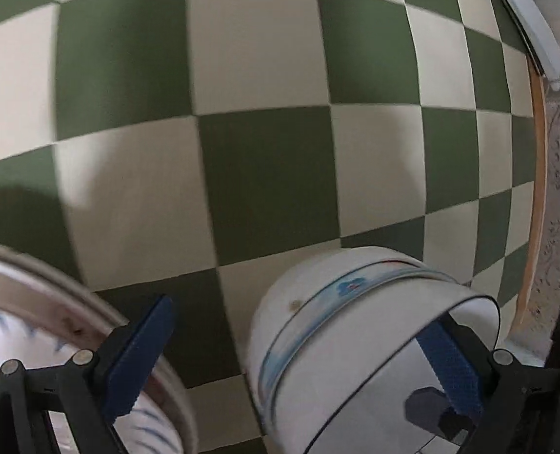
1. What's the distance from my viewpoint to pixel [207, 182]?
Looks like 0.146 meters.
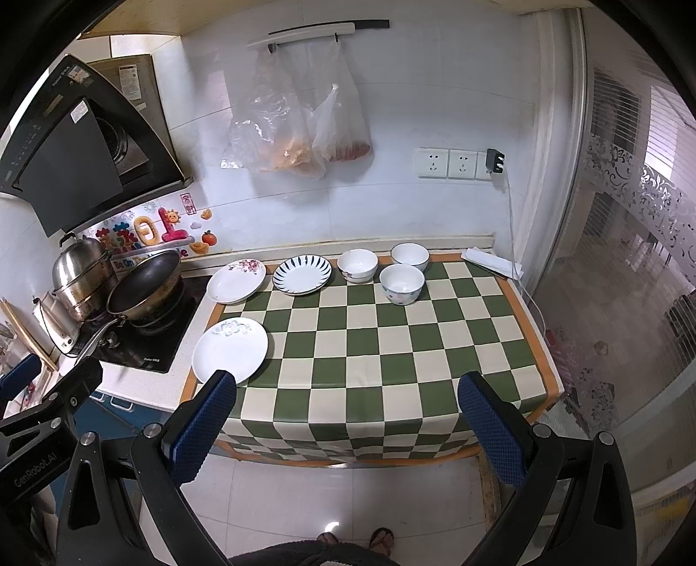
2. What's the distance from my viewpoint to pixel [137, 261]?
Looks like 0.915 meters.
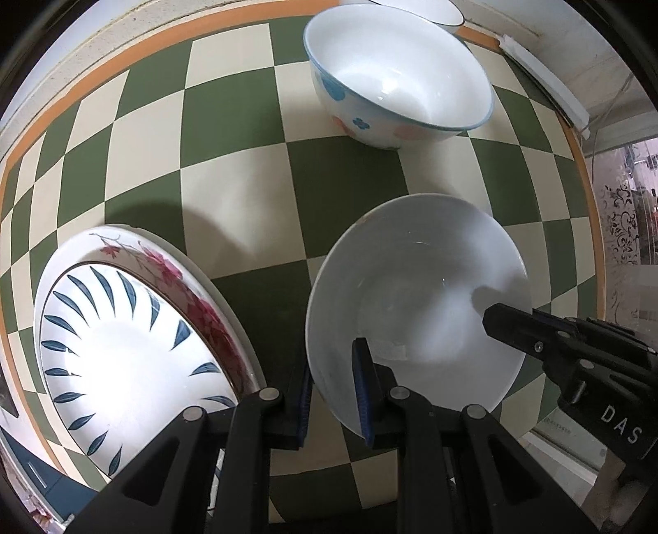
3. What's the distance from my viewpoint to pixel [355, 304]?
Looks like 0.151 meters.
